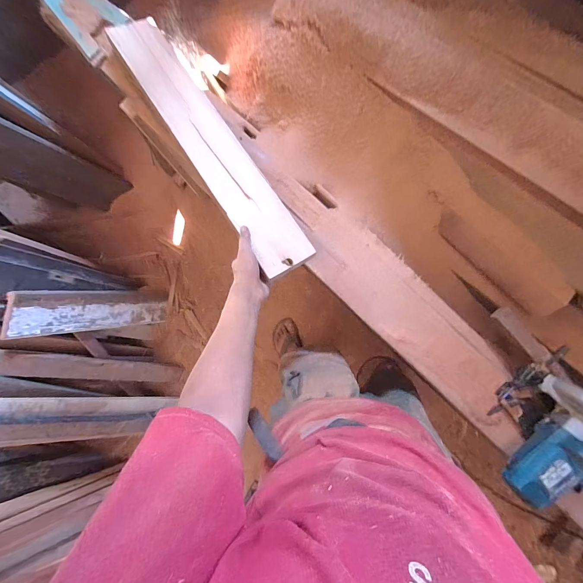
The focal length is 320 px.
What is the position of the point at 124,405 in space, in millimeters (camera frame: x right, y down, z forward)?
(-658, 450, 1263)

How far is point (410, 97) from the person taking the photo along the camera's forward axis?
66.4 cm

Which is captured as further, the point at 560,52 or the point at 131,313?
the point at 131,313

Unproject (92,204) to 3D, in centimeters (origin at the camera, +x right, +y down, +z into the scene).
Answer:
(-83.3, -36.3, 134.2)

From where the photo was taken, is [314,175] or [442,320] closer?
[442,320]

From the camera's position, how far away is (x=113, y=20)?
31.39 inches

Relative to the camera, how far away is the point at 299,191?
0.732 m

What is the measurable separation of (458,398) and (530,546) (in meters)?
1.357

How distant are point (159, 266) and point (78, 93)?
0.803 metres

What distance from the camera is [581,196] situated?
0.585 meters

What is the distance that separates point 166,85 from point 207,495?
2.643 ft

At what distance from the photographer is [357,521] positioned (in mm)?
196

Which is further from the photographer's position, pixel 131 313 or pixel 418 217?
pixel 131 313

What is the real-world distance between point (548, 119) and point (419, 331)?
1.514ft

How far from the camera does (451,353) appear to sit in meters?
0.694

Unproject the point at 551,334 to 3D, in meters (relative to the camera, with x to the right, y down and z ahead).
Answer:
(0.680, 0.111, 0.840)

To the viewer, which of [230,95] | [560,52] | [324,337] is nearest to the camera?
[560,52]

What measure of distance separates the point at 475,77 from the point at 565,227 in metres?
0.345

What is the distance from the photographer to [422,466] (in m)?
0.315

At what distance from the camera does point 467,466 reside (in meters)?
1.439

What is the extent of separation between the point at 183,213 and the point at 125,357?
2.204 ft

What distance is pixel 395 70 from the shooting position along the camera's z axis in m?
0.657

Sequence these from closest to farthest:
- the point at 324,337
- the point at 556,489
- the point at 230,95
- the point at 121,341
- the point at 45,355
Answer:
1. the point at 556,489
2. the point at 230,95
3. the point at 45,355
4. the point at 121,341
5. the point at 324,337
